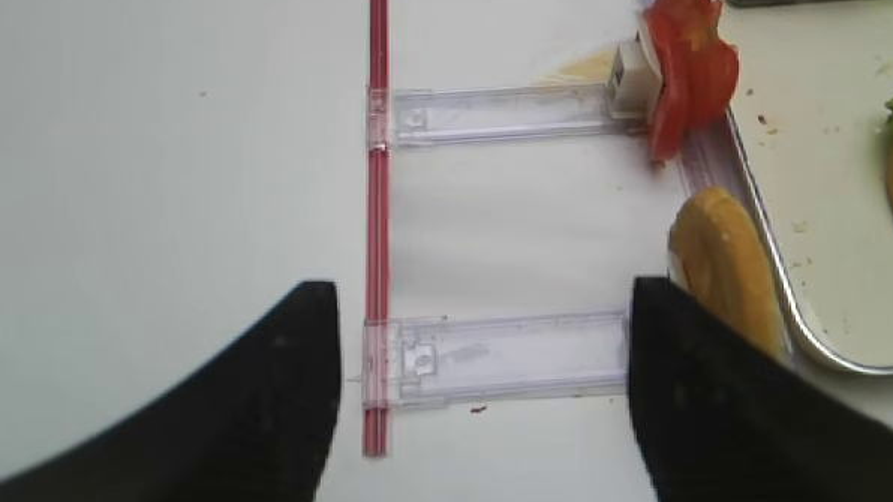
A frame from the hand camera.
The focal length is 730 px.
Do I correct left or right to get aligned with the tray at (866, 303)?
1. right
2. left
1
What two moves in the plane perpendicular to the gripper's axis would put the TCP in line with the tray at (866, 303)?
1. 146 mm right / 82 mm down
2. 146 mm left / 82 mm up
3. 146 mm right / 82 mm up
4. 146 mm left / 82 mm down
1
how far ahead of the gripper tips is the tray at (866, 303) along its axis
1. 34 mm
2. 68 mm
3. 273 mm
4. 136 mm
4
